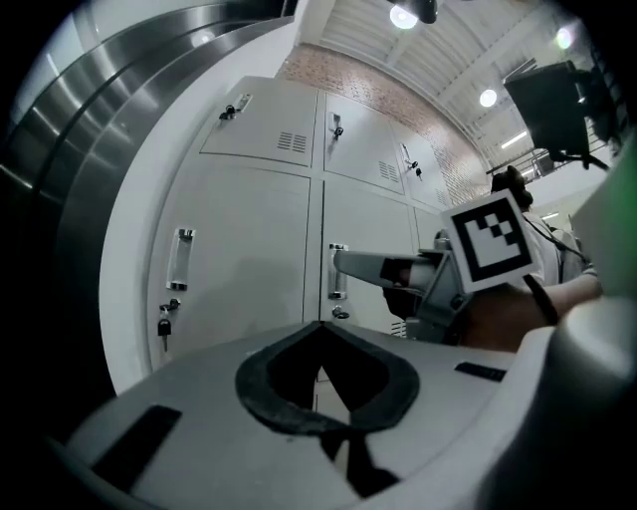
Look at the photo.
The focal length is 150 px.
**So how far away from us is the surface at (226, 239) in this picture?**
The camera is separated from the surface at (226, 239) by 23.3 cm.

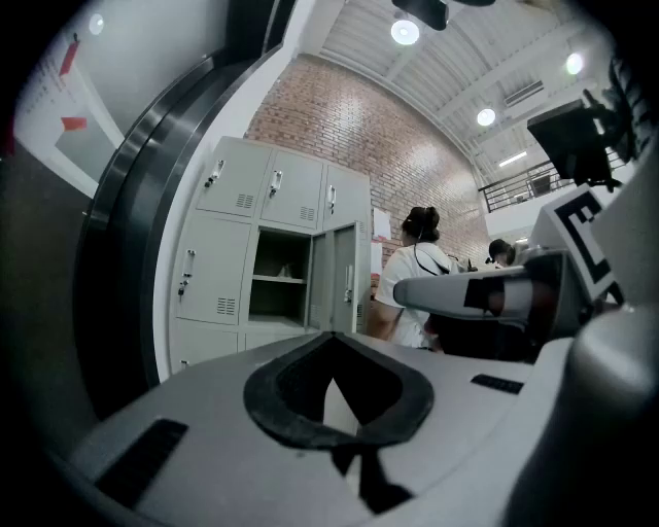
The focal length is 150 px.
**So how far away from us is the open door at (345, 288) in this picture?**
The camera is separated from the open door at (345, 288) by 53.6 cm.

